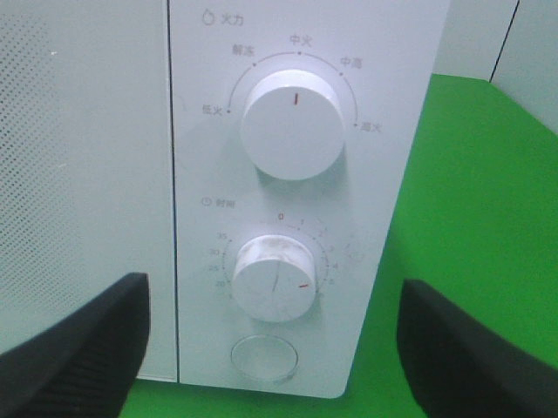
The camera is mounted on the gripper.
<question>What 3D move, in the hand's own frame, puts the fingertips on the round button at pixel column 262, row 358? Round it.</question>
<answer>Left by 1 centimetre, then down by 9 centimetres, then forward by 8 centimetres.</answer>
